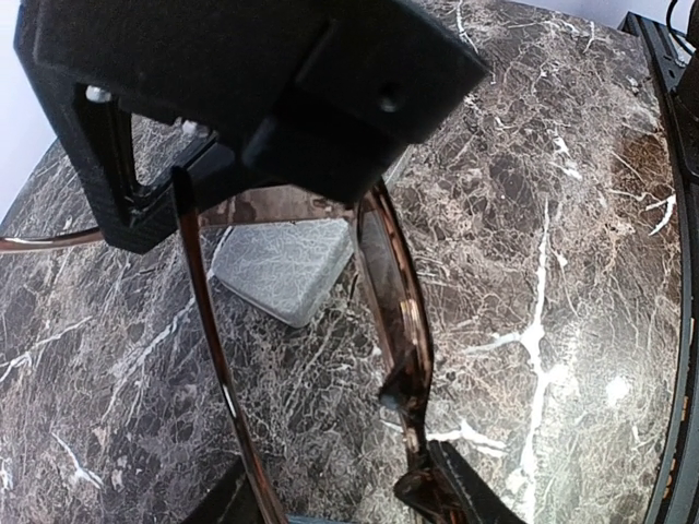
is the camera less than 6in away from the point at column 93, row 415
=> No.
Is the point at column 332, row 39 in excess of 0.5in from the lens?
=> Yes.
Distance of the point at column 484, row 109 from the lens?
=> 11.0in.
4in — is the point at column 649, row 129 closer than that to the camera?
=> No.
The point at column 450, row 503 and the point at column 280, row 209: which of them is farther from the lens?
=> The point at column 280, row 209.
What's the distance from my viewpoint to the point at column 365, row 445?
=> 7.6in.
Between the point at column 280, row 209 and the point at column 649, row 129, how far is it?
=> 13.5in.
